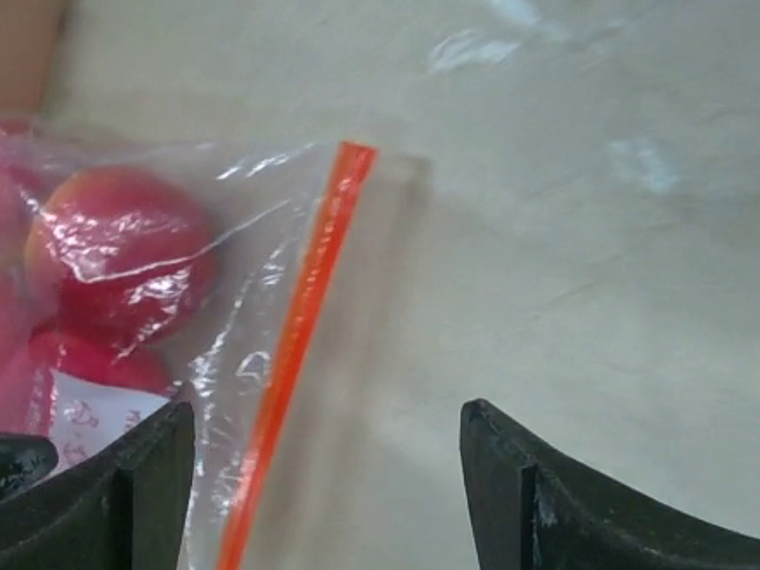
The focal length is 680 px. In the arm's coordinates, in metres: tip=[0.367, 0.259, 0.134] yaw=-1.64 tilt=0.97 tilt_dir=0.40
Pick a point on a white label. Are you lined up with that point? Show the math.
White label: at (96, 413)
Where the gripper would land if lowered vertically: (510, 365)
Offset right in the image ≈ -0.140 m
Offset up in the image ≈ -0.020 m
Image right, in the arm's axes = (cos(yaw), sin(yaw)) = (cos(-1.64), sin(-1.64)) = (-0.069, -0.998)
Image up, in the arm's axes = (-sin(yaw), cos(yaw)) = (0.998, -0.069)
Move = offset right · image right + offset up · image up = -0.140 · (-0.069, -0.998) + (-0.020) · (0.998, -0.069) = (-0.010, 0.141) m
Target = tip + move = (0.367, 0.259) + (-0.010, 0.141) = (0.357, 0.400) m
Length of the move = √((-0.010)² + 0.141²) = 0.141 m
Lined up (within 0.02 m)? 0.141 ≥ 0.02, so no
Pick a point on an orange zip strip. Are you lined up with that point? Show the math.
Orange zip strip: at (352, 167)
Where the gripper would land if lowered vertically: (510, 365)
Offset right in the image ≈ -0.047 m
Offset up in the image ≈ 0.071 m
Image right, in the arm's axes = (cos(yaw), sin(yaw)) = (cos(-1.64), sin(-1.64)) = (-0.069, -0.998)
Image up, in the arm's axes = (-sin(yaw), cos(yaw)) = (0.998, -0.069)
Move = offset right · image right + offset up · image up = -0.047 · (-0.069, -0.998) + 0.071 · (0.998, -0.069) = (0.074, 0.042) m
Target = tip + move = (0.367, 0.259) + (0.074, 0.042) = (0.441, 0.301) m
Length of the move = √(0.074² + 0.042²) = 0.085 m
Lined up (within 0.02 m)? 0.085 ≥ 0.02, so no
